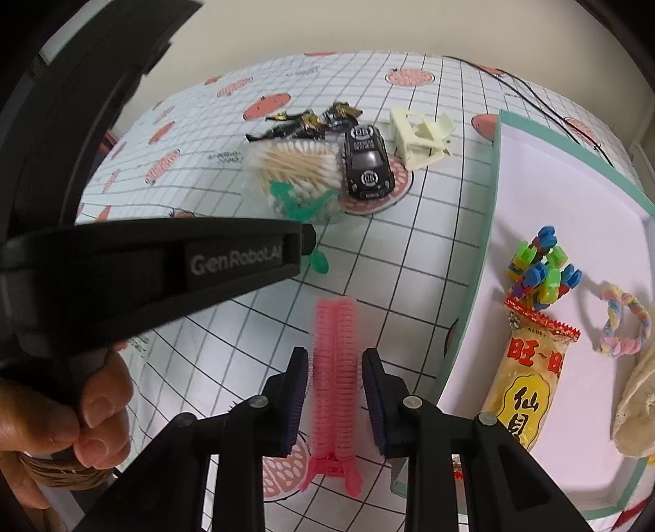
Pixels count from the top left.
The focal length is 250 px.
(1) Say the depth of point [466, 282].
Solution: 138 millimetres
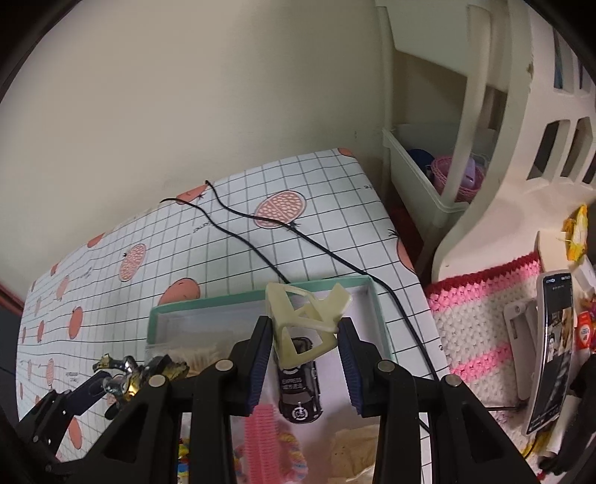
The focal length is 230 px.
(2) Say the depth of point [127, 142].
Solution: 280 millimetres
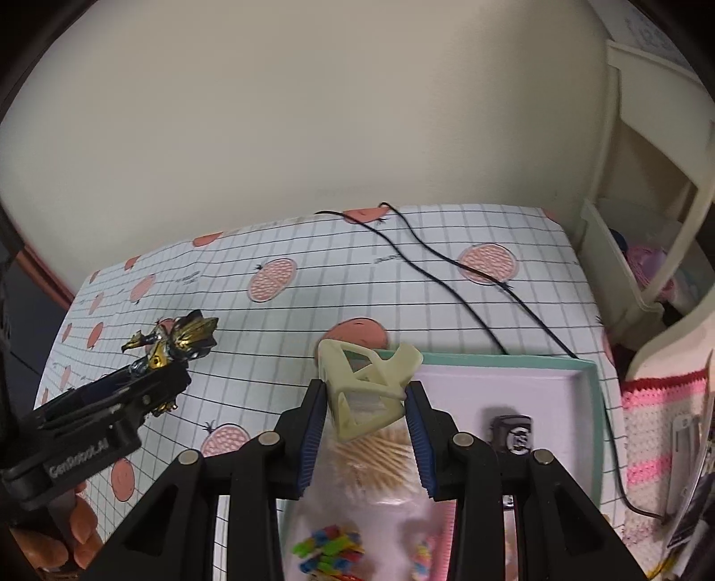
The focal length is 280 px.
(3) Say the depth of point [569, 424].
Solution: 163 millimetres
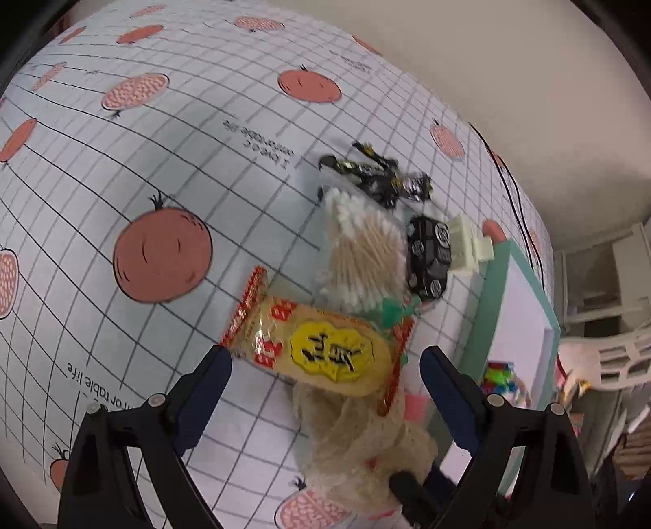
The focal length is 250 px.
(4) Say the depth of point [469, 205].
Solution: 255 millimetres
